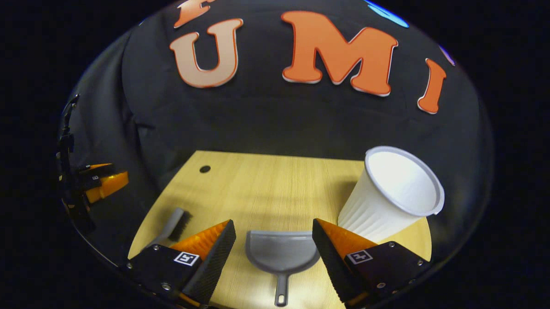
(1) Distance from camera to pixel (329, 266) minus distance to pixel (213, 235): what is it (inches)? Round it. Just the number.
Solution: -1
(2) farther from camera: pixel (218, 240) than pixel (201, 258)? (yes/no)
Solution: Yes
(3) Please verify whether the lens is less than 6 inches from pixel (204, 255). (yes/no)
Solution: Yes
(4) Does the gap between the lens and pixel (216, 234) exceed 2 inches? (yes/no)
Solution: Yes
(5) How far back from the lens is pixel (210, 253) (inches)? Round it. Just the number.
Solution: 3
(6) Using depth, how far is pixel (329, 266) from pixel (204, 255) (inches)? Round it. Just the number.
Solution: 4
